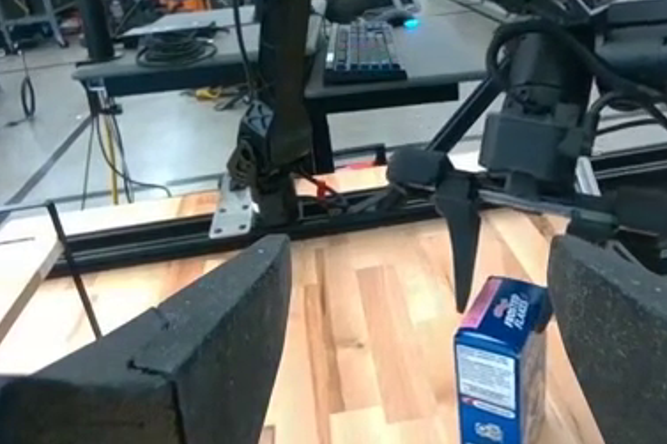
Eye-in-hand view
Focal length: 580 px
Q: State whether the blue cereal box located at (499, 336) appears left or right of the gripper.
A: right
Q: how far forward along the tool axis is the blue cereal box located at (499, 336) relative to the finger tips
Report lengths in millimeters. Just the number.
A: 196
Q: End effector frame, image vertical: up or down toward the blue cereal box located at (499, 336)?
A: down
